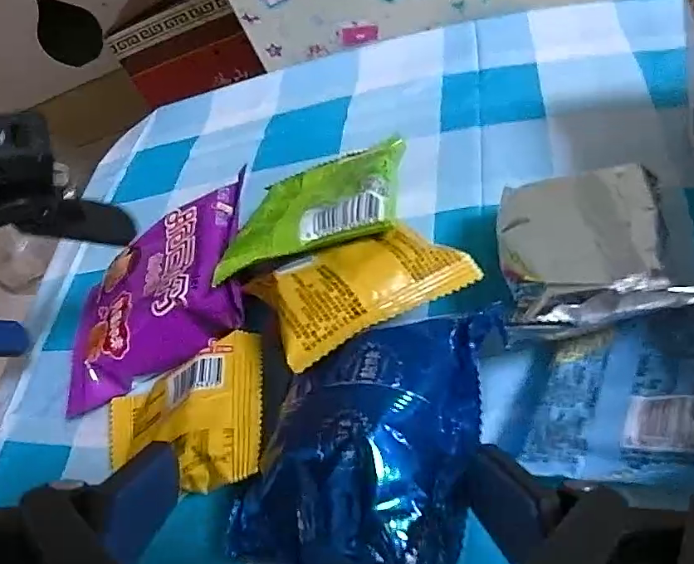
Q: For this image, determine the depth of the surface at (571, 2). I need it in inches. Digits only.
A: 13.3
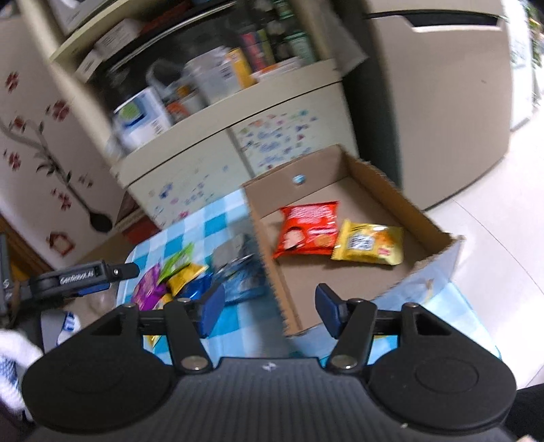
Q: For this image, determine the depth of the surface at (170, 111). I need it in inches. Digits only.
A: 18.0
